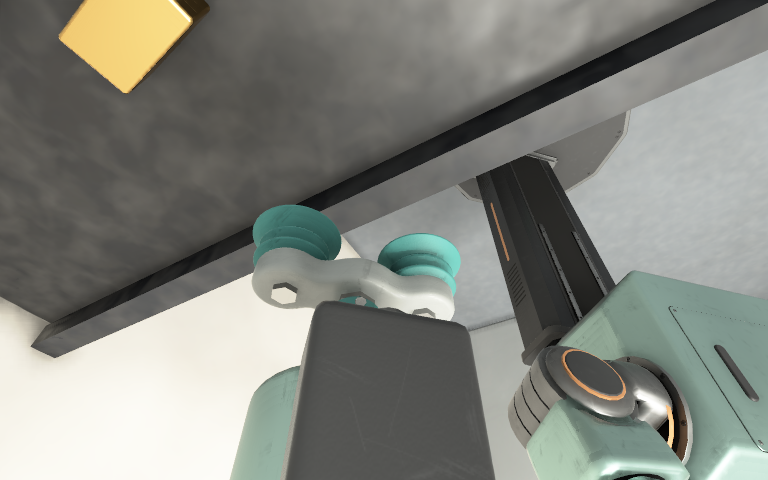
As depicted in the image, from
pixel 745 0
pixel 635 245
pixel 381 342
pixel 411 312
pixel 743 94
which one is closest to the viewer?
pixel 381 342

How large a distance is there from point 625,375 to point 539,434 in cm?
11.3

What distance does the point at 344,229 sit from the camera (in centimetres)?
46.0

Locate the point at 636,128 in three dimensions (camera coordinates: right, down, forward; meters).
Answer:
(0.901, -0.398, 1.427)

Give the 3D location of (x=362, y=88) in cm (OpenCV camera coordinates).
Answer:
(-2.1, -14.7, 38.9)

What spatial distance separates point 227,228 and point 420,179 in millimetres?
264

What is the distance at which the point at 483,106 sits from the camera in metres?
0.400

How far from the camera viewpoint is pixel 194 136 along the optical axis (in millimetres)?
426

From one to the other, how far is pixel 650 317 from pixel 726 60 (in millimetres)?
294

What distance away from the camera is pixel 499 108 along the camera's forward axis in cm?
39.6

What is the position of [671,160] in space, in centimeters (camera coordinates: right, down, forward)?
(108.9, -30.1, 151.5)

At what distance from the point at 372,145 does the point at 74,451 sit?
68.0 cm

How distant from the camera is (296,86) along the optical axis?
0.388 meters

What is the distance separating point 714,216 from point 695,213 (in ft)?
0.295

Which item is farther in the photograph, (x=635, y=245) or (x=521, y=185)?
(x=635, y=245)

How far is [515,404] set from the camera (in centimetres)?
44.2

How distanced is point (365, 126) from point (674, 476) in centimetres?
42.2

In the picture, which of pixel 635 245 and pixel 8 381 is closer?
pixel 8 381

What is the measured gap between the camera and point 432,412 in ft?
0.213

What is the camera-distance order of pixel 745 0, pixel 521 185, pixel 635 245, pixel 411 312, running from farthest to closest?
1. pixel 635 245
2. pixel 521 185
3. pixel 745 0
4. pixel 411 312

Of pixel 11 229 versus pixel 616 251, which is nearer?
pixel 11 229

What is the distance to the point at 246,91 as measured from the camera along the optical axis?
0.392m

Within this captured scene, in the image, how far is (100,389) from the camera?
700 millimetres
